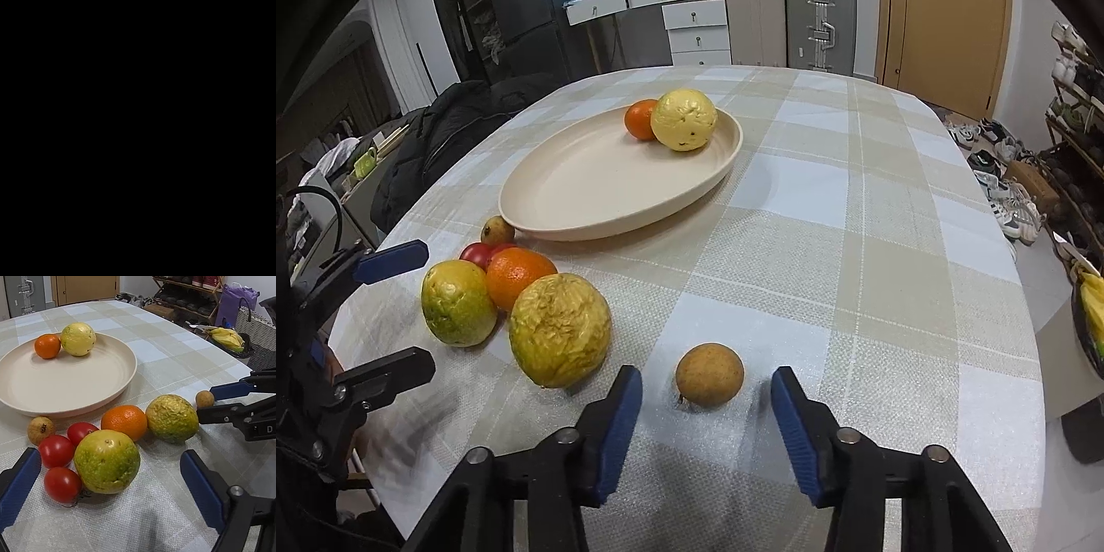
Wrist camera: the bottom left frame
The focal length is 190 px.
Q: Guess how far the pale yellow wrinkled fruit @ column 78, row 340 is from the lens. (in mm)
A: Around 318 millimeters.
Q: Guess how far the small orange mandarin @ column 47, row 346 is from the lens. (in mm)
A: Around 327 millimeters.
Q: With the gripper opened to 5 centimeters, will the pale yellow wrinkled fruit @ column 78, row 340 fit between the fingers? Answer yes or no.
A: No.
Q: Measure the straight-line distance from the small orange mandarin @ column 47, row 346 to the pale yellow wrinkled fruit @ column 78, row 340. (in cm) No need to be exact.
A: 6 centimeters or so.
